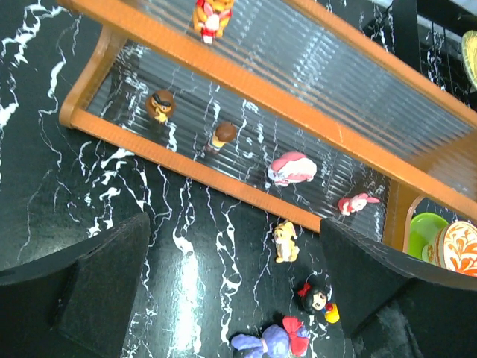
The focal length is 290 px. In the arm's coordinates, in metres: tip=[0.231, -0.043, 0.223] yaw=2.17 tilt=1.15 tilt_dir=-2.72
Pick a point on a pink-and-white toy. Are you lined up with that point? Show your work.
Pink-and-white toy: at (355, 204)
Where the gripper would land, going straight down: (169, 240)
Gap right in the image ≈ 0.236 m
Gap up in the image ≈ 0.052 m
Image right, in the arm's axes = (cos(yaw), sin(yaw)) = (cos(2.17), sin(2.17)) = (-0.564, 0.826)
Image up, in the arm's axes = (-sin(yaw), cos(yaw)) = (-0.826, -0.564)
Move = gap right * image right + gap up * image up = 0.236 * (-0.564, 0.826) + 0.052 * (-0.826, -0.564) = (-0.176, 0.166) m
New position = tip + move = (0.231, -0.043) + (-0.176, 0.166) = (0.055, 0.123) m
Length of the move = sqrt((-0.176)^2 + 0.166^2) = 0.242 m
Lined up (within 0.02 m)? 0.242 >= 0.02, so no
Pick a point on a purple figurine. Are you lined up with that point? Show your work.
Purple figurine: at (277, 341)
Where the gripper would land, going straight down: (169, 240)
Gap right in the image ≈ 0.129 m
Gap up in the image ≈ -0.113 m
Image right, in the arm's axes = (cos(yaw), sin(yaw)) = (cos(2.17), sin(2.17)) = (-0.564, 0.826)
Image up, in the arm's axes = (-sin(yaw), cos(yaw)) = (-0.826, -0.564)
Move = gap right * image right + gap up * image up = 0.129 * (-0.564, 0.826) + (-0.113) * (-0.826, -0.564) = (0.021, 0.170) m
New position = tip + move = (0.231, -0.043) + (0.021, 0.170) = (0.252, 0.127) m
Length of the move = sqrt(0.021^2 + 0.170^2) = 0.171 m
Lined up (within 0.02 m)? 0.171 >= 0.02, so no
